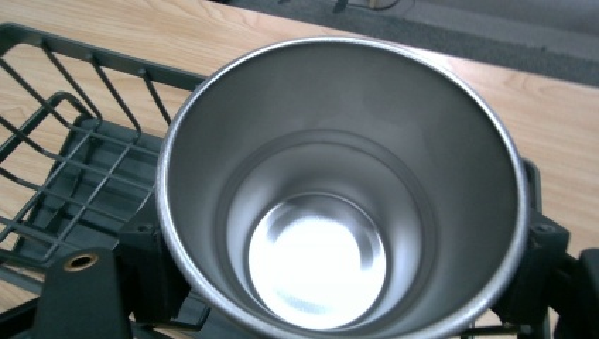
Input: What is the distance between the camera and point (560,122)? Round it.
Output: 25 cm
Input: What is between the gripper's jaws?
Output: A shiny, round metal cup is between the jaws.
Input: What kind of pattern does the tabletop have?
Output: The tabletop has a light wood-grain pattern.
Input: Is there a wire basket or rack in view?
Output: Yes, there is.
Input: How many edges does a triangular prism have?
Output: A triangular prism has nine edges.
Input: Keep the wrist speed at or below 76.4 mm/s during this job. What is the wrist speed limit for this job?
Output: 76.4 mm/s
